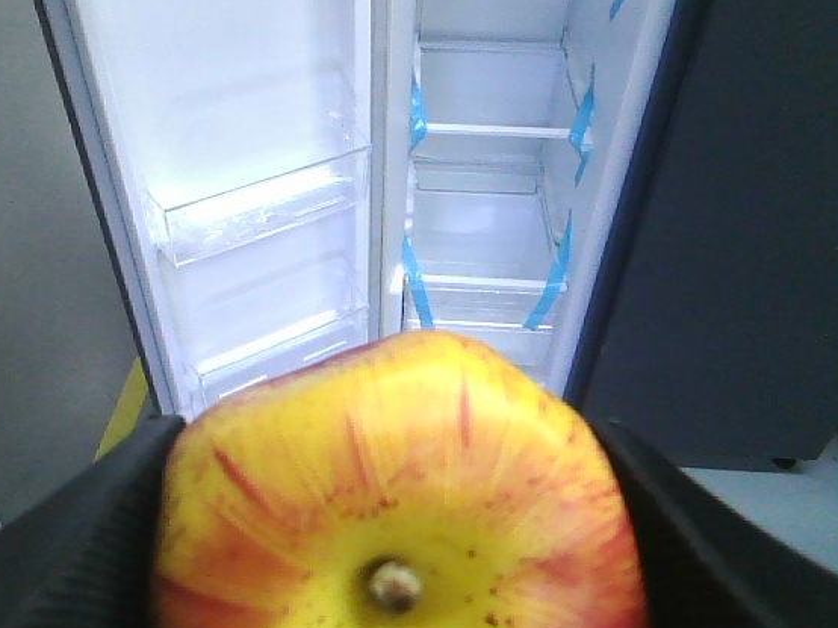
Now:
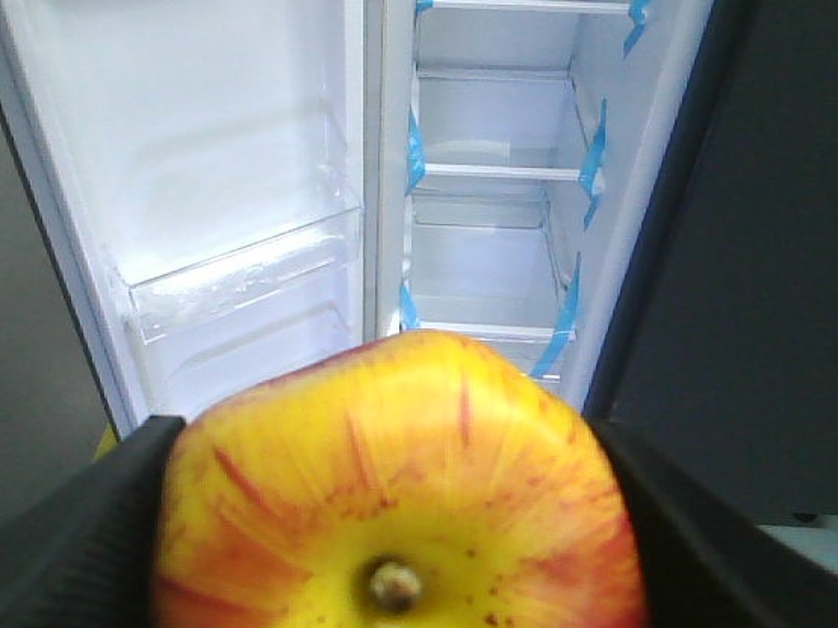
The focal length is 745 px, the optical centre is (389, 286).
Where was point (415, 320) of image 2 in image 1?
[416, 273]
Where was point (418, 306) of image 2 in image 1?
[420, 261]
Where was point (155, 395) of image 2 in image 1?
[181, 323]
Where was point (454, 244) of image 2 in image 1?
[454, 208]
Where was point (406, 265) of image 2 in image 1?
[408, 224]
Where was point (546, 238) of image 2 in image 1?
[541, 202]
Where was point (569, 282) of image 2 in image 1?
[561, 238]
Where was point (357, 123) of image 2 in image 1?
[366, 74]
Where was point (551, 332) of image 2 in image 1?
[544, 283]
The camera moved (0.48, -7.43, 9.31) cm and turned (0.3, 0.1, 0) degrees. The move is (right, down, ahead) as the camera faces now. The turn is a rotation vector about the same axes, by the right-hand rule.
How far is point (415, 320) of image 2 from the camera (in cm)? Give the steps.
In image 1: (416, 273)
Lens distortion: small
Without the rotation = (416, 273) rotated by (-0.3, -0.1, 0) degrees = (415, 277)
Parallax in y = 277 - 320 = -43 px
Pixels from centre = 277 - 286 = -9 px
Depth = (focal length * move down - pixels from centre * move ahead) / parallax = (745 * (-7.43) - (-9) * 9.31) / (-43) = (-5535.35 - (-83.79)) / (-43) = -5451.56 / (-43) = 126.8 cm
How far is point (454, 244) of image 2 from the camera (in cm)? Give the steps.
In image 1: (454, 208)
Lens distortion: small
Without the rotation = (454, 208) rotated by (-0.3, -0.1, 0) degrees = (453, 212)
Parallax in y = 212 - 244 = -32 px
Pixels from centre = 212 - 286 = -74 px
Depth = (focal length * move down - pixels from centre * move ahead) / parallax = (745 * (-7.43) - (-74) * 9.31) / (-32) = (-5535.35 - (-688.94)) / (-32) = -4846.41 / (-32) = 151.5 cm
